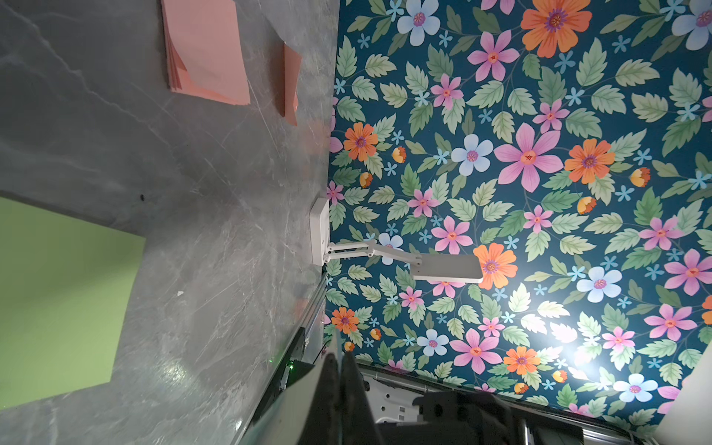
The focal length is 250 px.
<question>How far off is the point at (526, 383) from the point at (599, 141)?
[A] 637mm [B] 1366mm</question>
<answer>[A]</answer>
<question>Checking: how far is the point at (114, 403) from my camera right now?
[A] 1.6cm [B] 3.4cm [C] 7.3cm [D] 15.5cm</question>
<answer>[D]</answer>
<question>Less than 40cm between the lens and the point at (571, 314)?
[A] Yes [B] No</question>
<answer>[B]</answer>
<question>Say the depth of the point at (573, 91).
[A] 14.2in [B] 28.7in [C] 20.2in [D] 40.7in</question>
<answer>[C]</answer>
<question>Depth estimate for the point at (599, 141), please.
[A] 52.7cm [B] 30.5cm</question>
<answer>[A]</answer>
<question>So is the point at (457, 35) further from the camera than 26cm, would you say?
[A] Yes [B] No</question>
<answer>[A]</answer>
